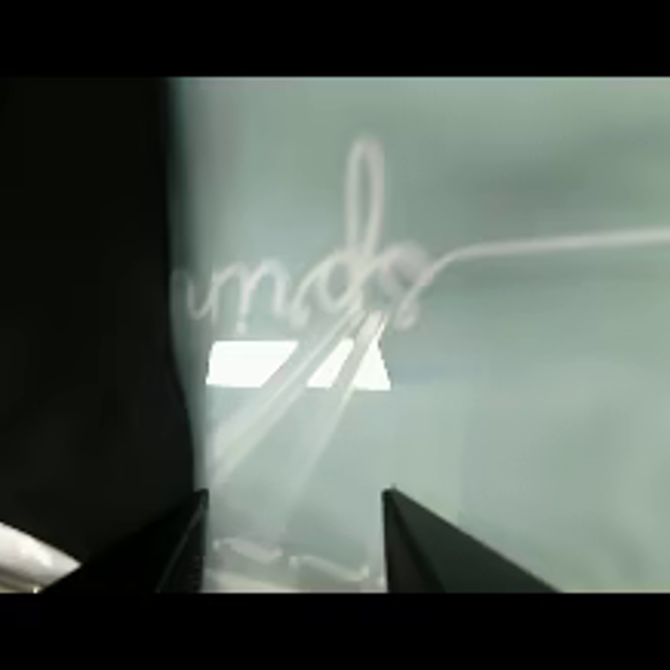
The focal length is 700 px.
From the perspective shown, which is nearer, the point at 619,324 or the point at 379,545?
the point at 619,324

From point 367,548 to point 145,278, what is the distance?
12.4 centimetres

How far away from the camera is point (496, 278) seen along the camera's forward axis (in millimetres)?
167

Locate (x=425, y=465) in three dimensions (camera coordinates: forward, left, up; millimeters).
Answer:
(215, -28, -40)

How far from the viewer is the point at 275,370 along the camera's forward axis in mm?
221

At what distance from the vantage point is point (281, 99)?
6.56 inches

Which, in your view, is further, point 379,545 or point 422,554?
point 379,545

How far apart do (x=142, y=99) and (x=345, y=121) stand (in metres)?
0.058

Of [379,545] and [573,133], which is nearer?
[573,133]

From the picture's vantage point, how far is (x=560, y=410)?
18.0 cm

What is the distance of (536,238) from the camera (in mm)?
158

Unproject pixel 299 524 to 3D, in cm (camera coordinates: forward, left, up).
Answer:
(26.5, 1.3, -7.2)

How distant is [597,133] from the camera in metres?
0.141

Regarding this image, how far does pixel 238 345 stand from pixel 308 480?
58 millimetres

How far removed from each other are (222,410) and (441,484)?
0.262ft

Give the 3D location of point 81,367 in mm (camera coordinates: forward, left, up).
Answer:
(271, 100, -13)

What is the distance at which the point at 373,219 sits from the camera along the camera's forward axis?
0.569 feet

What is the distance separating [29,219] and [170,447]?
101mm

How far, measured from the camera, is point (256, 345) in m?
0.218

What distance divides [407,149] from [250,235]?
54mm

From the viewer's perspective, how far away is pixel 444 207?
0.163m
